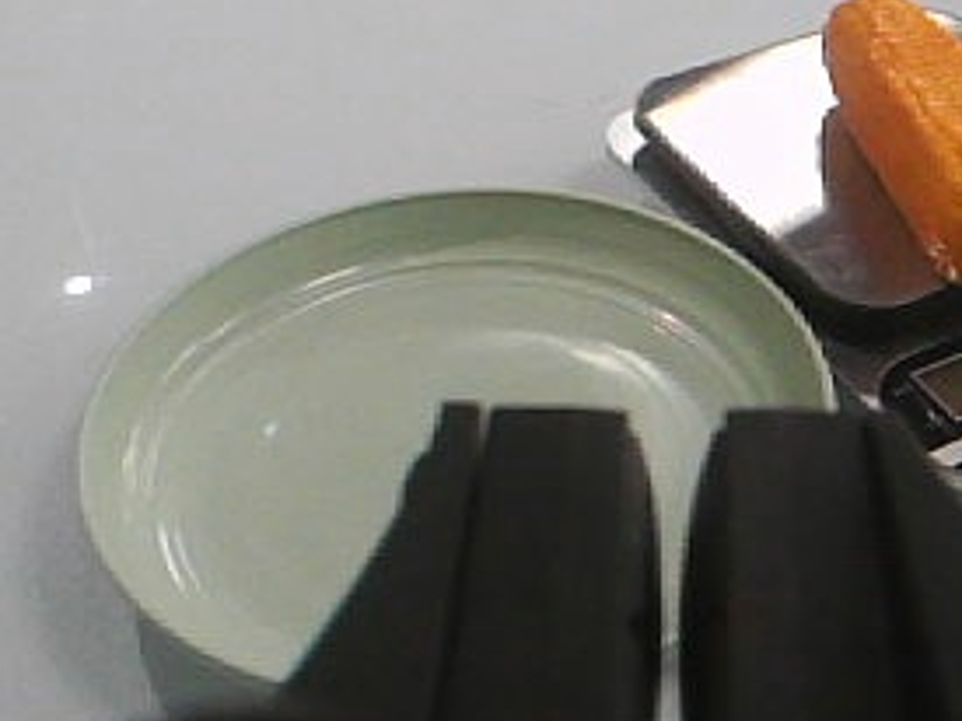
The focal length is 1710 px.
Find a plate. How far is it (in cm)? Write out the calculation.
Location: (257, 425)
Edge pixels: (81, 477), (825, 364)
Apparent span = √((825 − 81)² + (477 − 364)²) = 753 px
Real span ≈ 19.6 cm
Depth = focal length × real span ÷ apparent span = 1710 × 19.6 ÷ 753 = 44.5 cm
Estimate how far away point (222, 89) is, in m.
0.656
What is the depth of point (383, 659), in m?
0.085
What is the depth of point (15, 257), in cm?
56.2
